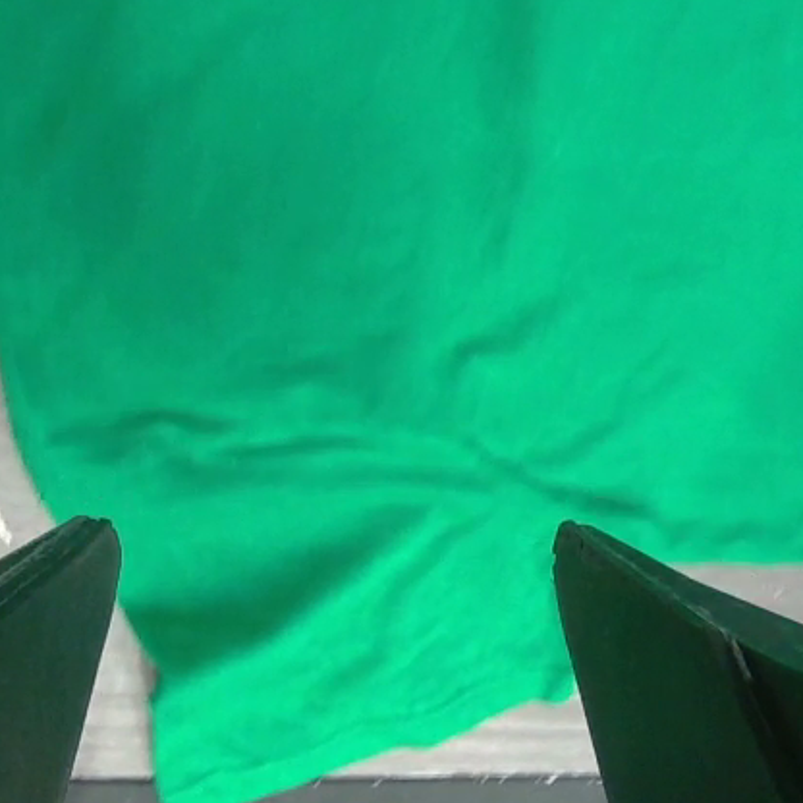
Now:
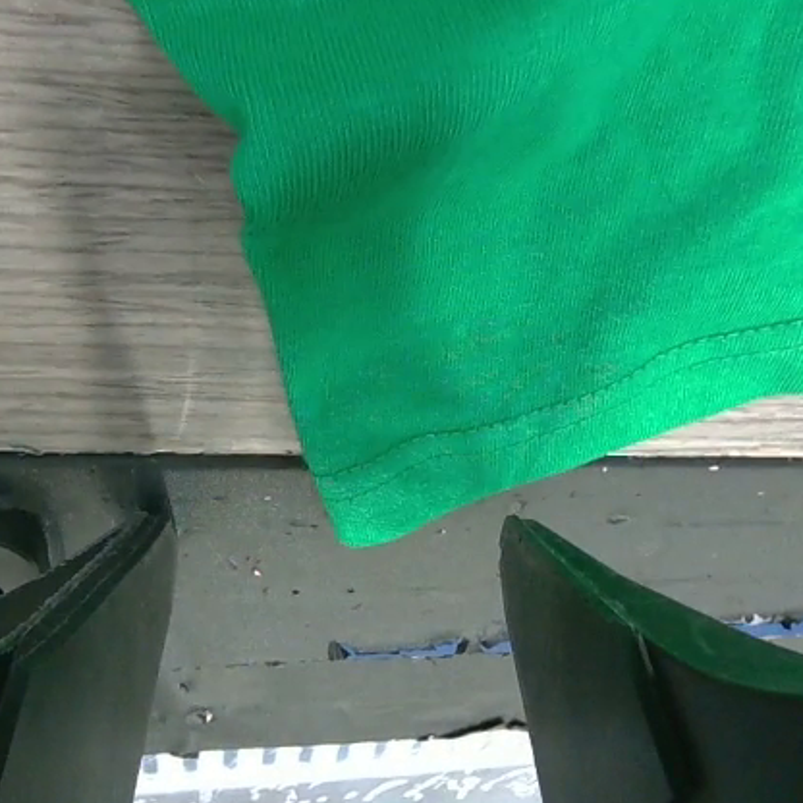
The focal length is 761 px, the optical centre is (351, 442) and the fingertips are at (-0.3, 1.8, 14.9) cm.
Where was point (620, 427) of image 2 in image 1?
[322, 765]
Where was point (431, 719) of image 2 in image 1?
out of view
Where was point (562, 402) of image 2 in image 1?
[291, 754]
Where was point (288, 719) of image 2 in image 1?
out of view
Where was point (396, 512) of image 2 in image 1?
out of view
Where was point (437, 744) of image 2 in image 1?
out of view
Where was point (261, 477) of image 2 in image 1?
[128, 790]
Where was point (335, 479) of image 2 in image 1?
[171, 792]
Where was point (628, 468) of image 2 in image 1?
[330, 784]
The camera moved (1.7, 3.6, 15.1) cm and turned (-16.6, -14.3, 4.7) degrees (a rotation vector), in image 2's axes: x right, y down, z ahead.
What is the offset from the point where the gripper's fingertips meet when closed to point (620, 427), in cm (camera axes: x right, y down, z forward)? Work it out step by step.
Match in image 1: (322, 765)
Lens distortion: small
Without the rotation = (322, 765) rotated by (16.6, 14.3, -4.7) degrees = (527, 525)
Disparity in y = 525 − 427 = 98 px
Pixels from centre = 525 − 442 = 83 px
Depth = (focal length × move down − pixels from centre × move ahead) ÷ disparity = (761 × 3.6 − 83 × 15.1) ÷ 98 = (2739.6 − 1253.3) ÷ 98 = 1486.3 ÷ 98 = 15.2 cm
Right of the camera = (x − centre x) × depth ÷ focal length = (620 − 351) × 15.2 ÷ 761 = 5.4 cm
Down from the camera = (y − centre y) × depth ÷ focal length = (427 − 442) × 15.2 ÷ 761 = -0.3 cm
Offset = (right, down, depth) − fingertips = (5.4, -0.3, 15.2) − (-0.3, 1.8, 14.9) = (5.7, -2.1, 0.3) cm
Between the fingers? no
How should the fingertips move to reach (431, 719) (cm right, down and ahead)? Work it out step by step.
Match in image 1: out of view, so can't triangulate
Depth by eye ≈ 21.4 cm
Right of the camera = (x − centre x) × depth ÷ focal length = (431 − 351) × 21.4 ÷ 761 = 2.2 cm
Down from the camera = (y − centre y) × depth ÷ focal length = (719 − 442) × 21.4 ÷ 761 = 7.8 cm
Offset = (right, down, depth) − fingertips = (2.2, 7.8, 21.4) − (-0.3, 1.8, 14.9) = (2.5, 6.0, 6.5) cm
Between the fingers? no
